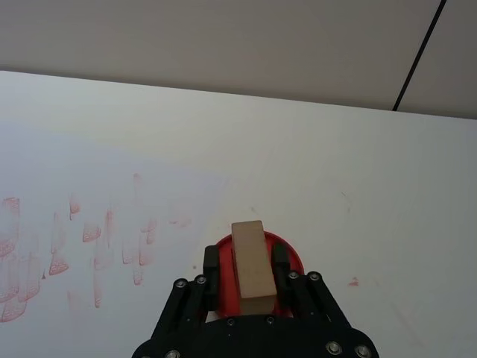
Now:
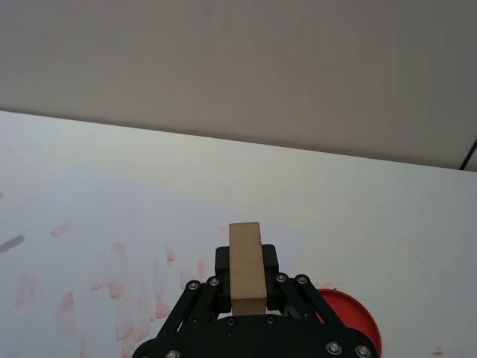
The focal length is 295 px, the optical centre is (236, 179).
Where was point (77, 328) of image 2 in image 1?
out of view
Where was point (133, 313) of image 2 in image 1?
[33, 267]
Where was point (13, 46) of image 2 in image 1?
out of view
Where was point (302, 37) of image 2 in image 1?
out of view
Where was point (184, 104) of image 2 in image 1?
[103, 41]
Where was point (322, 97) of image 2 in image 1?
[253, 29]
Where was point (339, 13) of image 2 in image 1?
out of view
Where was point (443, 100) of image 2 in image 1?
[375, 30]
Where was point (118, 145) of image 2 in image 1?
[27, 89]
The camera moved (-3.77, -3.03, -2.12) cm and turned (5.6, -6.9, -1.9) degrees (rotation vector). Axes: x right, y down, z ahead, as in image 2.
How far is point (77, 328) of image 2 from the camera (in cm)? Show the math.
Same point in image 1: out of view, so can't triangulate
Depth by eye ~ 23.4 cm
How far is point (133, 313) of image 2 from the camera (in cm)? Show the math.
Same point in image 1: (33, 267)
Lens distortion: small
Corrected for the turn = (33, 267) rotated by (-5.6, 6.9, 1.9) degrees = (73, 286)
Shift in x = 73 - 133 = -60 px
Pixels from centre = 73 - 236 = -163 px
Depth = (focal length * move right - pixels from centre * move ahead) / shift = (295 * (-3.77) - (-163) * (-2.12)) / (-60) = (-1112.15 - 345.56) / (-60) = -1457.71 / (-60) = 24.3 cm
